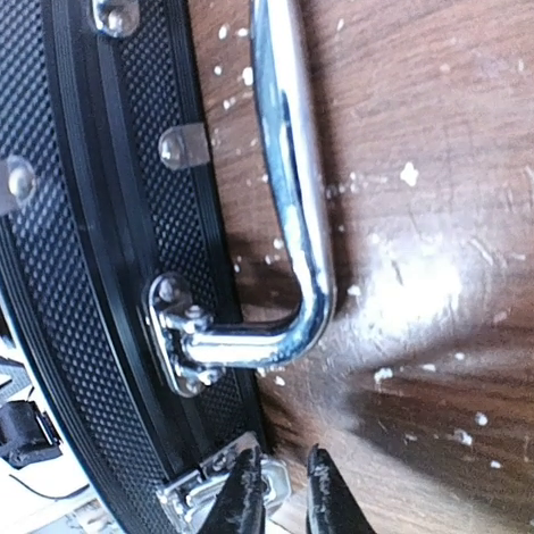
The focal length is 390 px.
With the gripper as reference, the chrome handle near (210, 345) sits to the left.
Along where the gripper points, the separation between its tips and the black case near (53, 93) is 0.6 inches.
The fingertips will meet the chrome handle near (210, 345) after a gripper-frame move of 0.7 inches to the left, 1.3 inches up and 0.4 inches forward.
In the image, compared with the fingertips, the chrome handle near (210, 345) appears higher.
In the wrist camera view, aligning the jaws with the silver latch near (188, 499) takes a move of 1.2 inches to the left and 0.9 inches down.
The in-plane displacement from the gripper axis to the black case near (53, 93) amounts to 2.0 inches to the left and 3.6 inches up.
